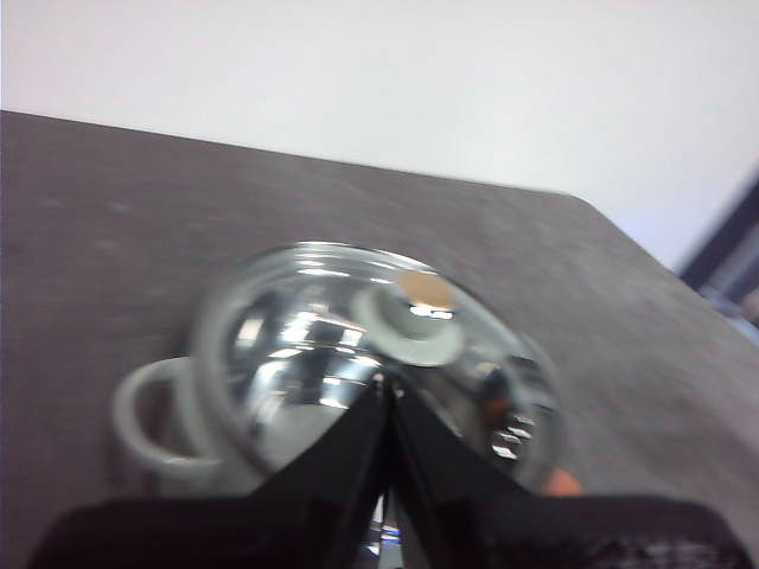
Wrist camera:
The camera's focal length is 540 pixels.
Identify whether the knob @ x=409, y=326 is left or right of the gripper in the image. right
Forward distance along the gripper's axis, fingertips to the knob @ x=409, y=326? Measure in centimetres. Roughly is fine. Don't use digits. seventeen centimetres
